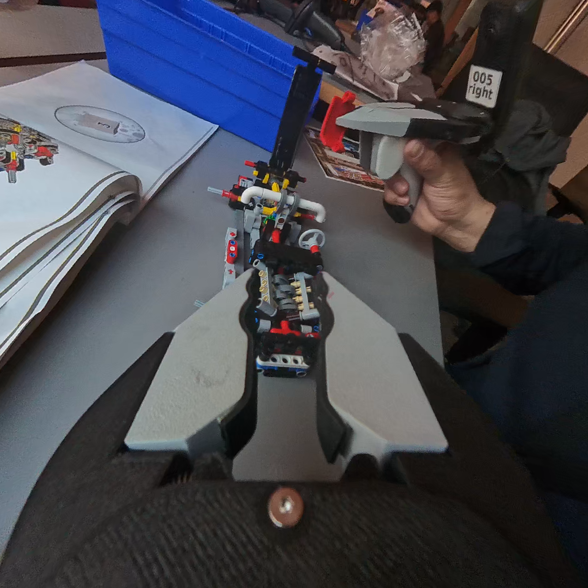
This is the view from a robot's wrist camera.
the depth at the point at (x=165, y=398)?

I'd say 2.8 inches.

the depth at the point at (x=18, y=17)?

I'd say 17.3 inches.

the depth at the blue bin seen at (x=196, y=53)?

I'd say 15.2 inches.

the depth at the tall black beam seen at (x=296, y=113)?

I'd say 11.5 inches.

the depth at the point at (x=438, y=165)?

I'd say 12.0 inches.

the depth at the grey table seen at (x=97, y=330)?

I'd say 7.4 inches.

